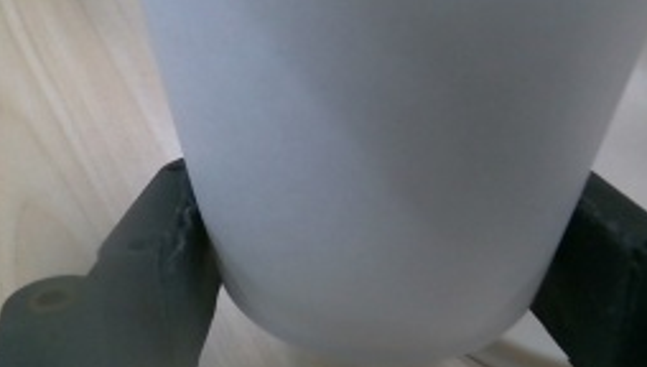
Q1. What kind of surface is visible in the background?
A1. A light wood-grain surface

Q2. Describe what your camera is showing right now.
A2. A smooth, plain white object with a rounded lower edge fills most of the view between two dark gripper fingers, above a light wood-grain surface.

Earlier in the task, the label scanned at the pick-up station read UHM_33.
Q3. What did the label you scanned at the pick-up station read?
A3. It read UHM_33

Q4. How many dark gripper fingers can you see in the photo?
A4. There are two dark gripper fingers.

Q5. Say the depth of the surface at (x=625, y=335). [cm]
A5. It's roughly 7.2 centimetres from the lens.

Q6. Let me know the depth of the surface at (x=413, y=342). [cm]
A6. Somewhere near 7.5 centimetres.

